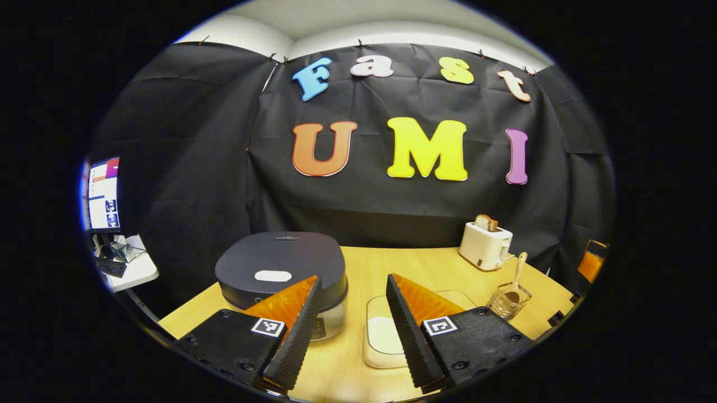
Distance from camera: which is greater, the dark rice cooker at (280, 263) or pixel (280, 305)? dark rice cooker at (280, 263)
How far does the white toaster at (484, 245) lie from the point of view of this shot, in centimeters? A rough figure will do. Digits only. 46
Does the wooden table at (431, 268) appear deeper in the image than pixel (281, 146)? nope
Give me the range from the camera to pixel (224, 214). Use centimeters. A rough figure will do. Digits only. 70
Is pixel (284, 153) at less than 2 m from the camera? yep
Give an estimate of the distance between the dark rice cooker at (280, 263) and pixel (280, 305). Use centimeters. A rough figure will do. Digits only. 16
